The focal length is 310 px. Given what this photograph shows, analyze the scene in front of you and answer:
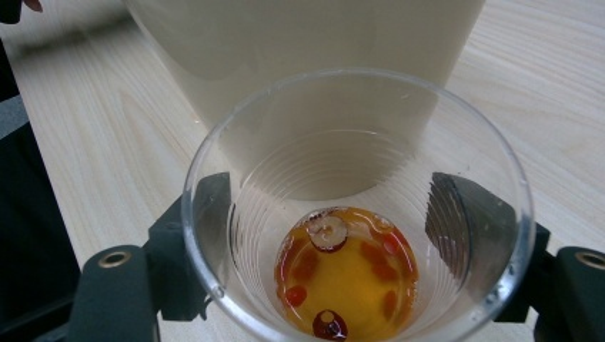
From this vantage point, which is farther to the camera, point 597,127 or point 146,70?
point 146,70

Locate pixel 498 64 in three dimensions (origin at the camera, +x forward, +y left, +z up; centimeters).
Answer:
(21.7, -13.8, 7.5)

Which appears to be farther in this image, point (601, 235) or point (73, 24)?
point (73, 24)

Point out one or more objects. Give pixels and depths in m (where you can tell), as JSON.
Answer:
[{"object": "cream container", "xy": [300, 43], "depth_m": 0.093}, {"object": "plastic cup", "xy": [357, 214]}]

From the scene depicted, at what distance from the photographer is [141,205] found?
181 mm

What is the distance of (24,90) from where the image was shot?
259 mm

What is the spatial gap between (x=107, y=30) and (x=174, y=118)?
0.164 metres

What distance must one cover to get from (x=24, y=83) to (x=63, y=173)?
5.06 inches

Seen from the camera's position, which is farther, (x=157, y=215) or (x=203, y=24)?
(x=157, y=215)

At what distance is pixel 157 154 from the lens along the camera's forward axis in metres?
0.203

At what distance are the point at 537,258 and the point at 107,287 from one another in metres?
0.088

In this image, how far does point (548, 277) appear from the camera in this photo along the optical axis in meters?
0.063

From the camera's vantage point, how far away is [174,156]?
200 mm

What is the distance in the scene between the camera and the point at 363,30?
0.303ft

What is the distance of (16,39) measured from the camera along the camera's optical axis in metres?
0.309

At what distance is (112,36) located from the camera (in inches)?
11.61

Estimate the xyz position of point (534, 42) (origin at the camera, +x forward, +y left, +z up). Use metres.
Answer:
(0.226, -0.171, 0.095)

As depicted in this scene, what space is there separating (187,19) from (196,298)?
0.239ft
